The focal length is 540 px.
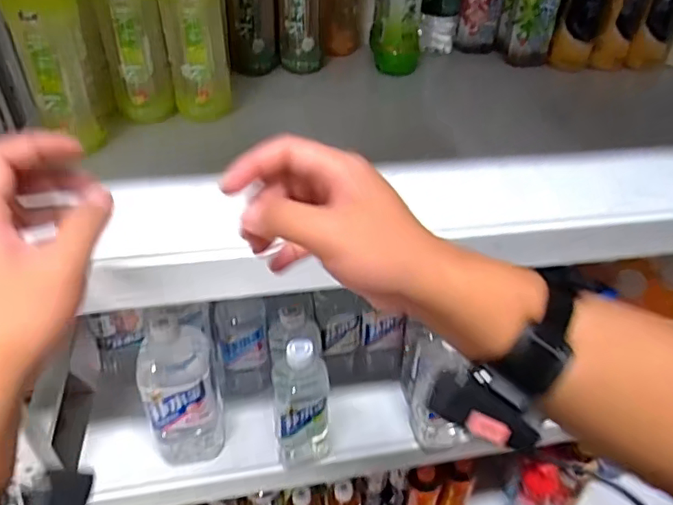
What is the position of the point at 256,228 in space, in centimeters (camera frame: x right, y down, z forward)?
(-4.6, -1.4, 31.5)

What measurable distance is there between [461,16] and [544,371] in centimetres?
69.3

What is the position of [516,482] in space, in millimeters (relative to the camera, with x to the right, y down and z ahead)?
(355, 451, 1047)

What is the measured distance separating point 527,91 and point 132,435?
0.779 meters

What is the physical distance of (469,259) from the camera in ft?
1.040

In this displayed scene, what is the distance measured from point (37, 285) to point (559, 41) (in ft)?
2.587

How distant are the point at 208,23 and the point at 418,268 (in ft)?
1.390

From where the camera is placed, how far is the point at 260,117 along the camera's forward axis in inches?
29.66

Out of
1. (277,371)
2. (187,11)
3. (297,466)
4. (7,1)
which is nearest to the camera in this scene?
(7,1)

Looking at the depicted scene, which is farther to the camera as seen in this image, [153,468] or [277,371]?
[153,468]

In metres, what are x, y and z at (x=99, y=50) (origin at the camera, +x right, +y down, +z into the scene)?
(-0.260, -0.223, 0.611)

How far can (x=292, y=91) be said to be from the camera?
77.7 cm

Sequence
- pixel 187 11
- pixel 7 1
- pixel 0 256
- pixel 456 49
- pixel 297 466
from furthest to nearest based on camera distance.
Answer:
pixel 456 49
pixel 297 466
pixel 187 11
pixel 7 1
pixel 0 256

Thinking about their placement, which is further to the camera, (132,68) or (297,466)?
(297,466)

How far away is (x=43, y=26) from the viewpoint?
50.7cm

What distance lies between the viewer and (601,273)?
73.5 cm

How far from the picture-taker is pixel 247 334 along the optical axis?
72.7 cm

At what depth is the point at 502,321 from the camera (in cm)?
30.7

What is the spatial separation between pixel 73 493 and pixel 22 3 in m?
0.416

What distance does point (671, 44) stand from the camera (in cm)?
84.2

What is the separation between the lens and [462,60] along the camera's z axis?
0.866 metres

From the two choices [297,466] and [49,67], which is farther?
[297,466]

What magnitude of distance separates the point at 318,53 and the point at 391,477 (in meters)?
0.758
